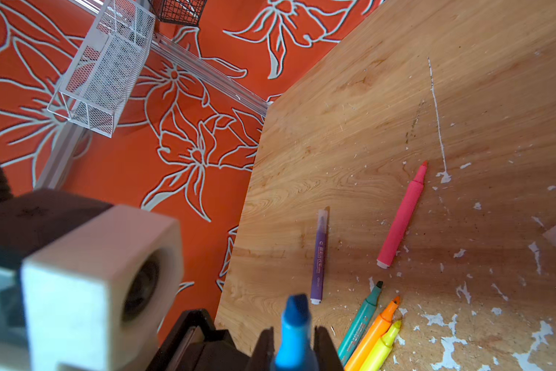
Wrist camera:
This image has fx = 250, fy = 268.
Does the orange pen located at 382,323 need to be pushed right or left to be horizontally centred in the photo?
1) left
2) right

1

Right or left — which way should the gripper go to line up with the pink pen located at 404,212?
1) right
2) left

1

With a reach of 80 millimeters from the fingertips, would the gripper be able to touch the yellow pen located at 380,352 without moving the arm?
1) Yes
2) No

2

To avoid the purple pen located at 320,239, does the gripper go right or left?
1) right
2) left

2

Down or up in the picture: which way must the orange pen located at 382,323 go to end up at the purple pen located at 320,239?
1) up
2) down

1

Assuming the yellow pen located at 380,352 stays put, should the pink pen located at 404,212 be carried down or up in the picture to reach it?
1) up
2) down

2

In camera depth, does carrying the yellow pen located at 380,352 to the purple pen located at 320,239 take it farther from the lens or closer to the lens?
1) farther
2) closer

1

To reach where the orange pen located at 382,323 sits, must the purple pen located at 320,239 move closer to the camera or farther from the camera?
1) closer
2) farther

1

